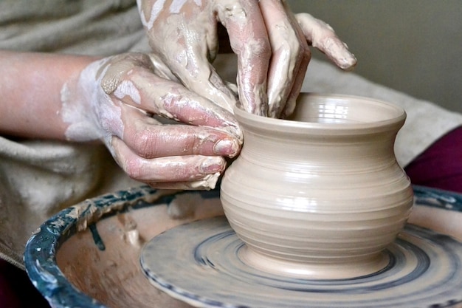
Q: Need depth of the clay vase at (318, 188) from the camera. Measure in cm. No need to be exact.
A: 82 centimeters.
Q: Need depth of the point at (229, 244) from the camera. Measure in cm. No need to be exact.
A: 94 centimeters.
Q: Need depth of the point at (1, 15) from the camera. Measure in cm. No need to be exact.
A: 111 centimeters.
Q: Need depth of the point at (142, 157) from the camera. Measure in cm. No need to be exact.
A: 92 centimeters.
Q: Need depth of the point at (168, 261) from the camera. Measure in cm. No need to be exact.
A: 90 centimeters.
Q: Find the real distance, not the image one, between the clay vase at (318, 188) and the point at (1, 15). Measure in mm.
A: 491 millimeters.
